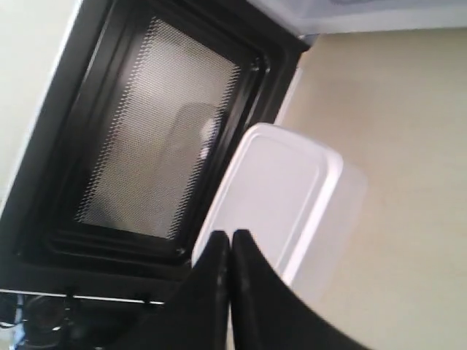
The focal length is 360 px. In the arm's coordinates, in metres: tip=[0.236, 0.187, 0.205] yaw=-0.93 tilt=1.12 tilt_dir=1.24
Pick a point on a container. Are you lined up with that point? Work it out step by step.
Container: pixel (280, 197)
Going straight down, the gripper lands at: (464, 306)
Error right in the image ≈ -0.107 m
Error up in the image ≈ 0.095 m
Image right, in the arm's axes = (cos(yaw), sin(yaw)) = (cos(-0.93), sin(-0.93)) = (0.598, -0.802)
Image up, in the arm's axes = (-sin(yaw), cos(yaw)) = (0.802, 0.598)
Move = error right * image right + error up * image up = -0.107 * (0.598, -0.802) + 0.095 * (0.802, 0.598) = (0.012, 0.143) m
Goal = tip + move = (0.236, 0.187) + (0.012, 0.143) = (0.248, 0.330) m
Length of the move = sqrt(0.012^2 + 0.143^2) = 0.144 m
Lined up (within 0.02 m)? 0.144 >= 0.02, so no
